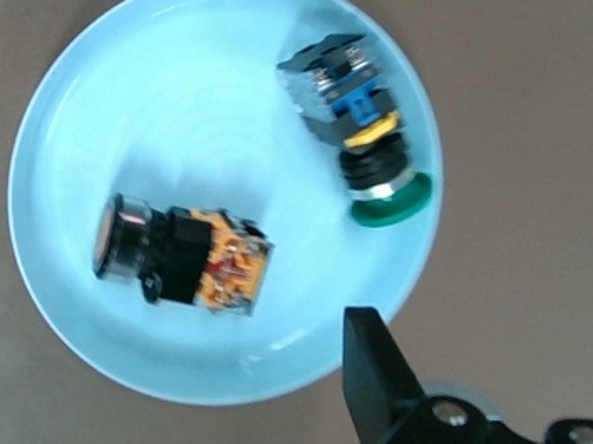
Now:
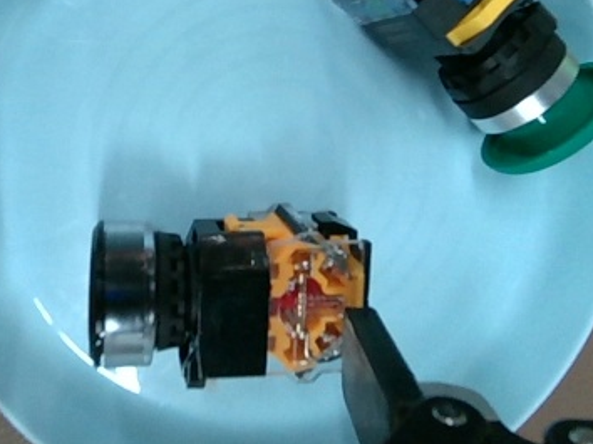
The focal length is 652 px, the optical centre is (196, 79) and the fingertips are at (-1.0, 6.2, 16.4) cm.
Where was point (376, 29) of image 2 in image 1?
[309, 121]
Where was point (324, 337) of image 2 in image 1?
[232, 293]
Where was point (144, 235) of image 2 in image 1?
[145, 209]
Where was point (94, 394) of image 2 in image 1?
[81, 294]
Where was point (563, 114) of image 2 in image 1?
[399, 198]
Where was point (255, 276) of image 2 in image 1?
[202, 247]
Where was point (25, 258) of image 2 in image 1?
[60, 204]
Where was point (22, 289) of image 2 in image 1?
[54, 221]
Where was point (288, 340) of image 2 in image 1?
[212, 289]
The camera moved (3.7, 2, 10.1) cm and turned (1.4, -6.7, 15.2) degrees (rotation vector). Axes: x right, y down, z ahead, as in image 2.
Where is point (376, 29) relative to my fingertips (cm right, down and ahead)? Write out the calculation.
Same point in image 1: (309, 121)
Lens distortion: small
With the camera's turn undone = (309, 121) rotated by (-1.4, 6.7, -15.2) degrees = (398, 96)
Shift in y = 96 - 29 = 67 px
Pixels from centre = 96 - 79 = 17 px
Depth = (focal length × move down - pixels from centre × move ahead) / shift = (652 × 2 - 17 × 10.1) / 67 = (1304 - 171.7) / 67 = 1132.3 / 67 = 16.9 cm
Right of the camera = (x - centre x) × depth / focal length = (376 - 196) × 16.9 / 652 = 4.7 cm
Down from the camera = (y - centre y) × depth / focal length = (29 - 79) × 16.9 / 652 = -1.3 cm
From the fingertips = (right, down, depth) - fingertips = (4.7, -1.3, 16.9) - (-1.0, 6.2, 16.4) = (5.7, -7.5, 0.5) cm
Between the fingers? no
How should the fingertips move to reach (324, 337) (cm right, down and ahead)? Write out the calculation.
Same point in image 1: (232, 293)
Lens distortion: small
With the camera's turn undone = (232, 293) rotated by (-1.4, 6.7, -15.2) degrees = (368, 287)
Shift in y = 287 - 337 = -50 px
Pixels from centre = 287 - 79 = 208 px
Depth = (focal length × move down - pixels from centre × move ahead) / shift = (652 × 2 - 208 × 10.1) / (-50) = (1304 - 2100.8) / (-50) = -796.8 / (-50) = 15.9 cm
Right of the camera = (x - centre x) × depth / focal length = (324 - 196) × 15.9 / 652 = 3.1 cm
Down from the camera = (y - centre y) × depth / focal length = (337 - 79) × 15.9 / 652 = 6.3 cm
From the fingertips = (right, down, depth) - fingertips = (3.1, 6.3, 15.9) - (-1.0, 6.2, 16.4) = (4.1, 0.1, -0.5) cm
Between the fingers? maybe
